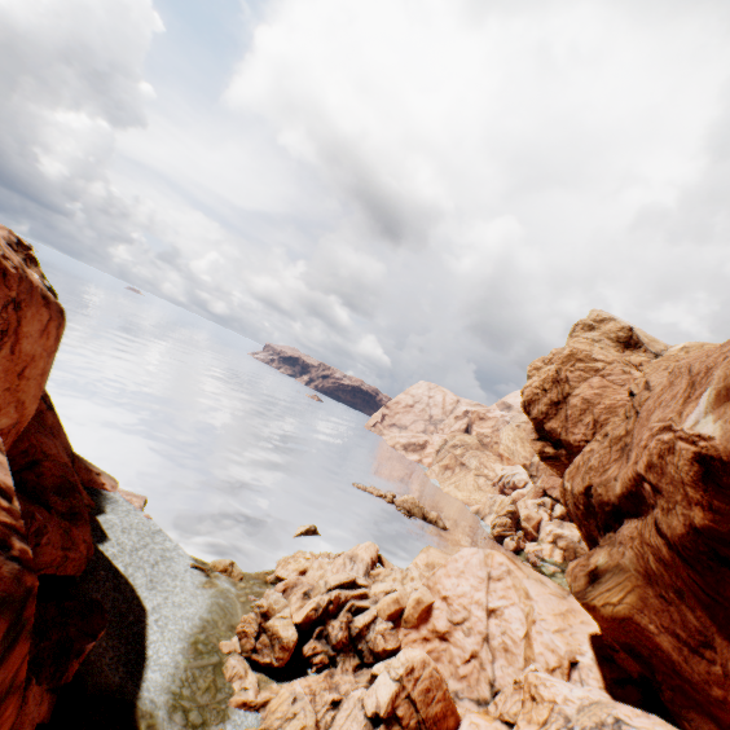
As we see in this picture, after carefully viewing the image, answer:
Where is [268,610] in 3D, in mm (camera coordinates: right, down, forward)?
(-5341, 13684, 23391)

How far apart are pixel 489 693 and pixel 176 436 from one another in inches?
1786

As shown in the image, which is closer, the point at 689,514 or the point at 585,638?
the point at 689,514

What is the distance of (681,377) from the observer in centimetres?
1590

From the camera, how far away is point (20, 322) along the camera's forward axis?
59.4 ft

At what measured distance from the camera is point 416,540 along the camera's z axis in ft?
187

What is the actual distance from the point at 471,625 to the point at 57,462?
2518 centimetres

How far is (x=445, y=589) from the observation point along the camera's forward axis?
982 inches

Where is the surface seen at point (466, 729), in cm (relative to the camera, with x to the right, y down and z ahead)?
(465, 1660, 1896)

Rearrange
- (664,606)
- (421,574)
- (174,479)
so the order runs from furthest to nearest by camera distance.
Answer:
(174,479), (421,574), (664,606)

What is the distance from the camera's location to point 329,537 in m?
44.9

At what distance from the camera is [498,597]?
2332cm

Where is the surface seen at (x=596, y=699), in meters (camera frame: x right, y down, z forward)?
(9.10, 13.16, 16.23)

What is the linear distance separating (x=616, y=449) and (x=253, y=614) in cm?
2100

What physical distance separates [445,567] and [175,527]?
21512 mm

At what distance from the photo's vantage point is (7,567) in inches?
136

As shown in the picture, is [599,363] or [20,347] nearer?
[20,347]

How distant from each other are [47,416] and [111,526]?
30.6 feet

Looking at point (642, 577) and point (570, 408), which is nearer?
point (642, 577)

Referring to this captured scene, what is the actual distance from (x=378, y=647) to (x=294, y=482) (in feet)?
116

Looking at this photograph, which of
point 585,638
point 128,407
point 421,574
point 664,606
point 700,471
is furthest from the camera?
point 128,407

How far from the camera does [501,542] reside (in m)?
76.3

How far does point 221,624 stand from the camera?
23874 millimetres
